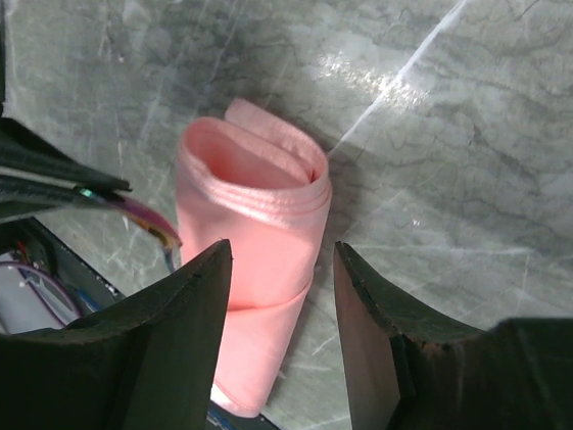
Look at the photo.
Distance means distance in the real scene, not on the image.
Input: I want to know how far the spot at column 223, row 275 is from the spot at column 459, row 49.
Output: 4.4 in
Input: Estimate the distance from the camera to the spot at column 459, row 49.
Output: 5.4 in
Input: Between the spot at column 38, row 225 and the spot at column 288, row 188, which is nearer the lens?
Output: the spot at column 288, row 188
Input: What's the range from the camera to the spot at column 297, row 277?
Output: 8.2 in
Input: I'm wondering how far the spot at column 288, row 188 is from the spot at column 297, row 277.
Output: 2.2 in
